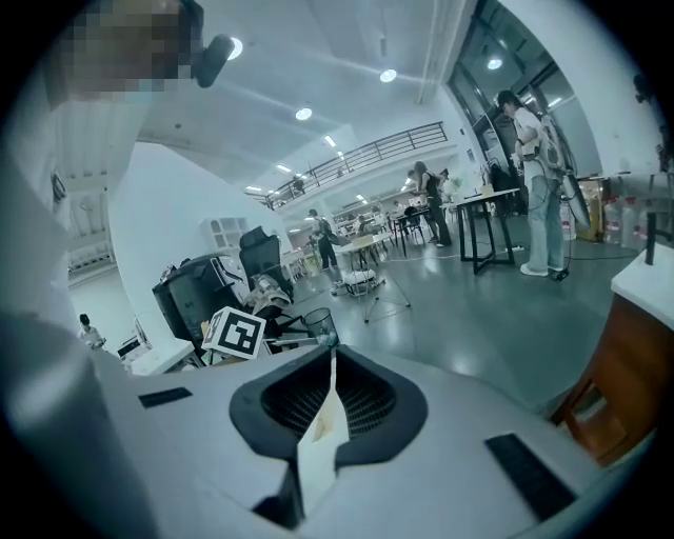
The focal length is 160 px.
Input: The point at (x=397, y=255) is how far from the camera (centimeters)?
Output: 340.8 cm
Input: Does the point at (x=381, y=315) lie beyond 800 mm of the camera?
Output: Yep
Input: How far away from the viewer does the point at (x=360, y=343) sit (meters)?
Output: 1.175 m
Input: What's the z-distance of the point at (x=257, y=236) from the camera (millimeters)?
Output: 1650 mm
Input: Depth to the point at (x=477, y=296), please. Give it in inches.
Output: 42.8 in
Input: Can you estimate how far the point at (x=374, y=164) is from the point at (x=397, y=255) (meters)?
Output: 4.248 m
